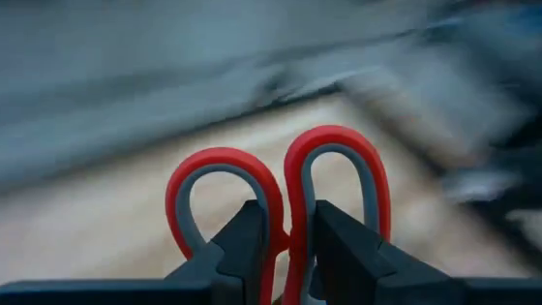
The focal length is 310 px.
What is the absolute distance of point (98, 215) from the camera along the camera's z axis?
37.5cm

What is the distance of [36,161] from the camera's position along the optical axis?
391 millimetres

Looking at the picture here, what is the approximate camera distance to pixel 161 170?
44.7 cm

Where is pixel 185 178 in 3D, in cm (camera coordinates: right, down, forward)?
(-2.8, 0.8, 10.0)

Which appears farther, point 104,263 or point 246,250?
point 104,263

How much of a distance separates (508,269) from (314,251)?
58.1 cm

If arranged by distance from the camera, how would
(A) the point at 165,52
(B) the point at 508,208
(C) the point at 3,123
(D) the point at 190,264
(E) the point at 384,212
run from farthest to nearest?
(B) the point at 508,208 → (A) the point at 165,52 → (C) the point at 3,123 → (E) the point at 384,212 → (D) the point at 190,264

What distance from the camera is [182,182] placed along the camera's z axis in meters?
0.100

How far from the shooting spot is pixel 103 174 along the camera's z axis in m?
0.412

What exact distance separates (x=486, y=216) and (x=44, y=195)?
2.218 ft

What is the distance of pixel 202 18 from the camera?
17.61 inches

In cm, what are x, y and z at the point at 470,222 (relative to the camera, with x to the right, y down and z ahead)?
(35.7, 12.5, 56.7)

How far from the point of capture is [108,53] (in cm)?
39.3

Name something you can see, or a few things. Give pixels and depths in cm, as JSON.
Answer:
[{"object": "scissors", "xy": [272, 205], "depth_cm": 9.8}]

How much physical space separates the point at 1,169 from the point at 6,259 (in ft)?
0.401

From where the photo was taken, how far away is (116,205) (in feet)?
1.280

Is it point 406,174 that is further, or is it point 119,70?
point 406,174

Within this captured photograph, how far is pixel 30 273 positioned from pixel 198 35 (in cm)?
36.4
